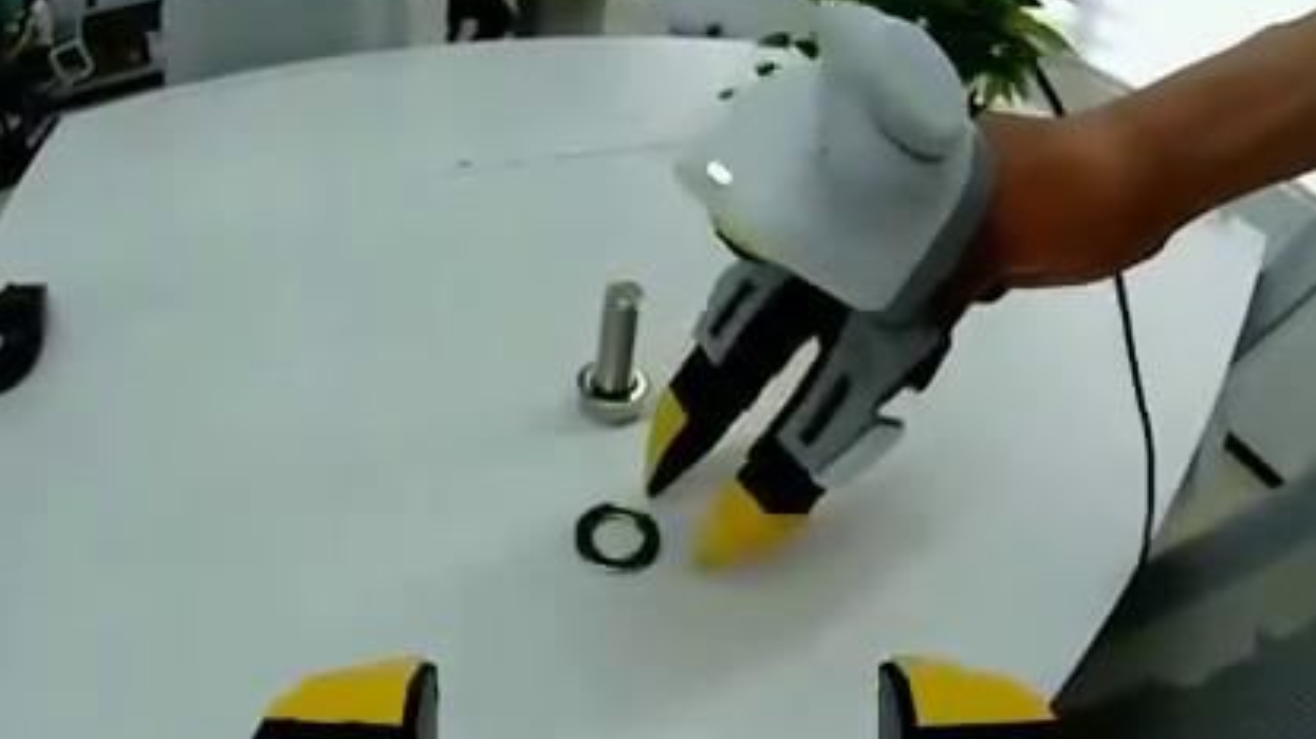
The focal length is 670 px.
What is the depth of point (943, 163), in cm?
15.5
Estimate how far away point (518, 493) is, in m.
0.29
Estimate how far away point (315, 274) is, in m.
0.41
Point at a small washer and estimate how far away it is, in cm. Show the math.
Location: (594, 518)
Edges: (575, 537), (661, 537)
Span in the image = 661 - 575 = 86 px
Real span ≈ 3.6 cm
Depth = focal length * real span / span in the image = 670 * 3.6 / 86 = 28.0 cm
